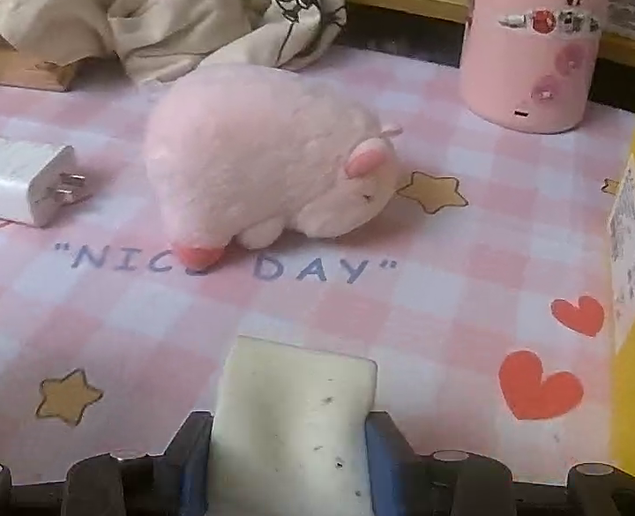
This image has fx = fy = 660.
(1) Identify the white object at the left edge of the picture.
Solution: It is a white power adapter with metal prongs.
(2) Give the depth of the spot at (344, 433) relative to the camera. Give it in centimetres.
Solution: roughly 13 centimeters
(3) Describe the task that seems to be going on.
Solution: A gripper is holding a pale, speckled block over a table with a pink checked cover.
(4) What distance is the spot at (620, 389) from the camera at in centimetres?
Solution: roughly 23 centimeters
(5) What's the distance to the spot at (471, 437) from the camera position in centimetres?
Solution: roughly 22 centimeters
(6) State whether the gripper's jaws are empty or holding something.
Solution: Holding something
(7) Which one's further back, the spot at (17, 230) or the white speckled block at (295, 452)?
Solution: the spot at (17, 230)
